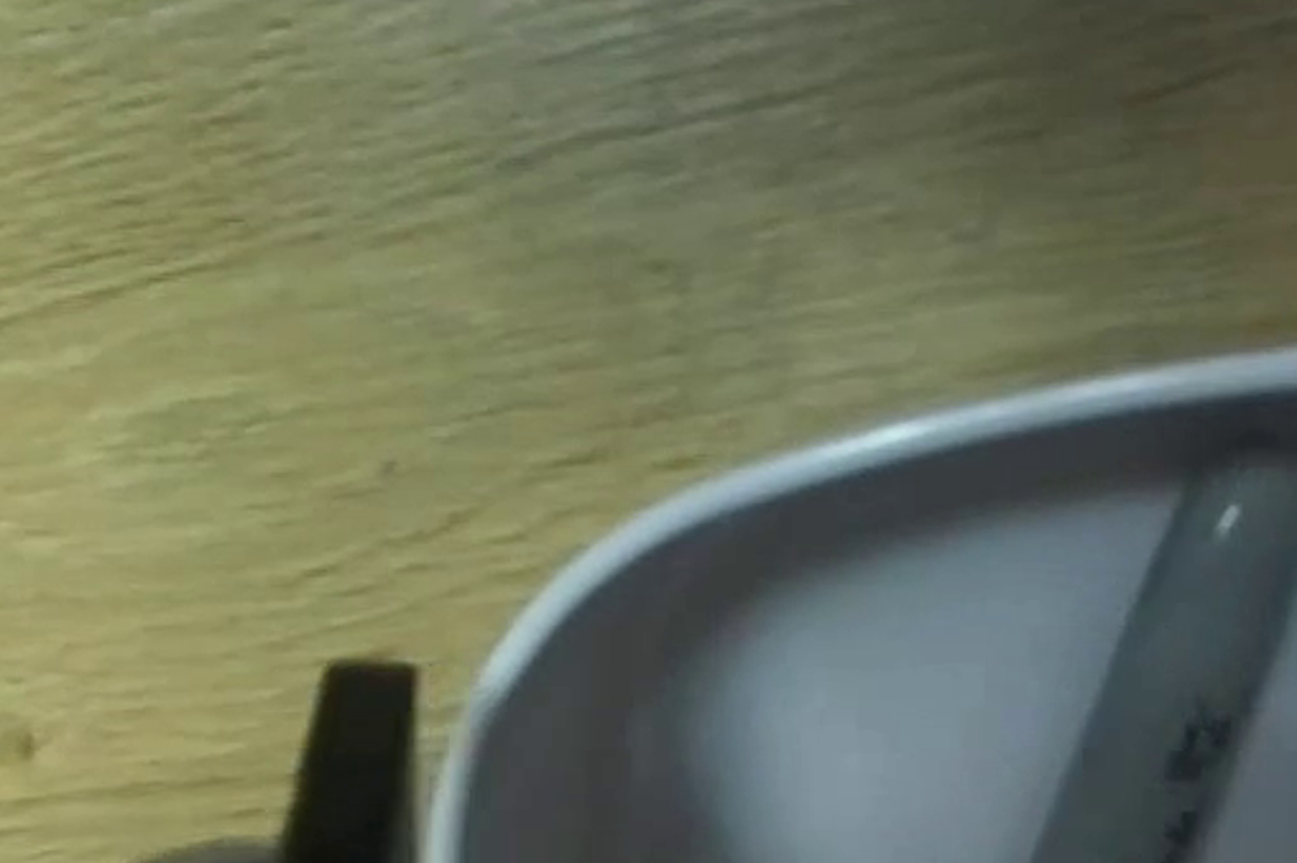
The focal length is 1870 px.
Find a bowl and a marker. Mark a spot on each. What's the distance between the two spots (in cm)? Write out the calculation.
Bowl: at (841, 721), depth ≈ 23.3 cm
Marker: at (1150, 792), depth ≈ 22.1 cm
Gap across the image ≈ 3.5 cm
Depth gap = 23.3 − 22.1 = 1.2 cm
Straight-line distance = √(gap across the image² + depth gap²) = √(3.5² + 1.2²) = 3.7 cm
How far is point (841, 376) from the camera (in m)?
0.23
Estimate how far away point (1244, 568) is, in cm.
21.3
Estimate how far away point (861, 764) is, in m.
0.23
